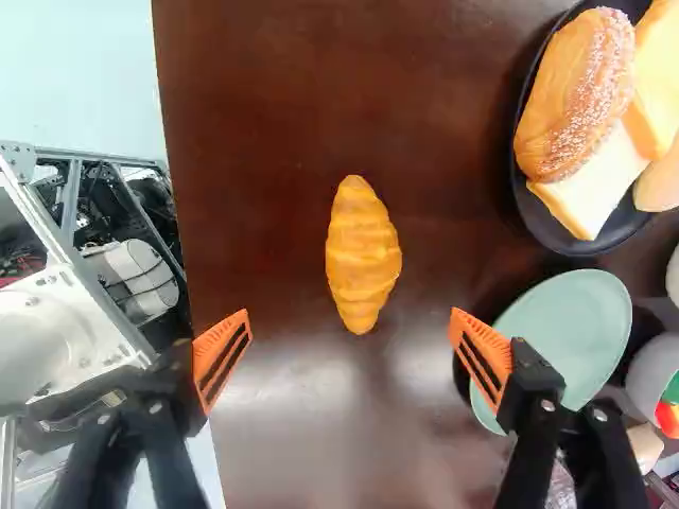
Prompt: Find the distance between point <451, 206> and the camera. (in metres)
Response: 0.258 metres.

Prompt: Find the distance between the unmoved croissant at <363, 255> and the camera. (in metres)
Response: 0.204 metres.

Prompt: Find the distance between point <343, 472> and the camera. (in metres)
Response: 0.337 metres.

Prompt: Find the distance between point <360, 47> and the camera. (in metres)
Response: 0.200 metres.

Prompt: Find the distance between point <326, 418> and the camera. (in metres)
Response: 0.302 metres.

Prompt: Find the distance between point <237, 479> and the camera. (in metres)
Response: 0.299 metres.

